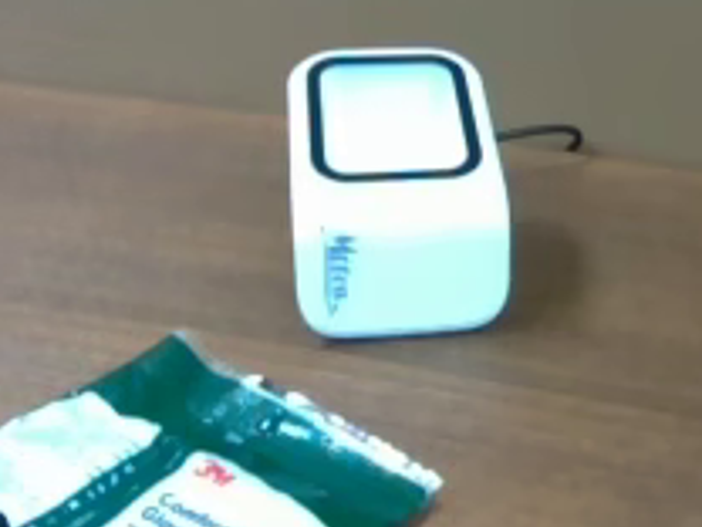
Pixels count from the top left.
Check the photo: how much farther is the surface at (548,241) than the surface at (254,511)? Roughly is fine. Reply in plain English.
My estimate is 0.17m.

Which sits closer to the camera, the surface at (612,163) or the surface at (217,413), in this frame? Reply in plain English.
The surface at (217,413) is nearer.

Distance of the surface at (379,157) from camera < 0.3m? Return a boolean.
false

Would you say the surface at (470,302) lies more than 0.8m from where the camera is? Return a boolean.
false

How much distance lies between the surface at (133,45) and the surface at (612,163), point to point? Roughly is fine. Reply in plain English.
0.31m

